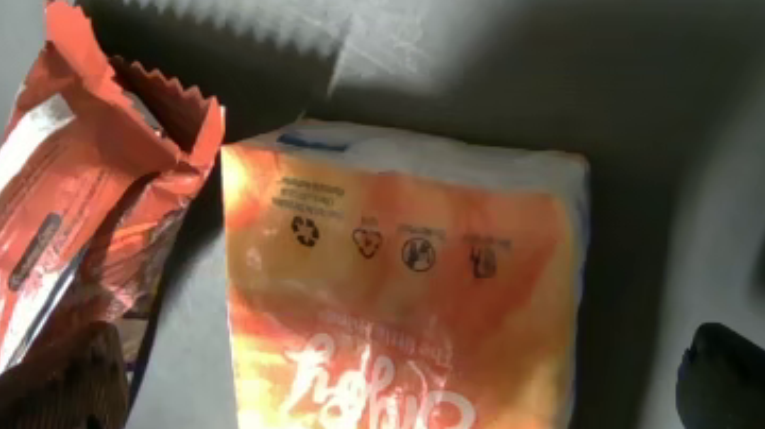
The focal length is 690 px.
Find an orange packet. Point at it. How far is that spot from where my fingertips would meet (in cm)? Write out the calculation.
Where the fingertips would meet: pixel (393, 362), depth ≈ 9.5 cm
Orange packet: pixel (406, 234), depth ≈ 9.3 cm
Forward = object depth − fingertip depth = 9.3 − 9.5 = -0.2 cm
Right of the fingertips ≈ 0.2 cm
Down from the fingertips ≈ -1.8 cm
Straight-line distance = √(forward² + right² + down²) = √((-0.2)² + 0.2² + (-1.8)²) = 1.8 cm
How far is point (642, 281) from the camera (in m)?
0.11
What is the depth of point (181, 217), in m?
0.11
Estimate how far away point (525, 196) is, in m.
0.09
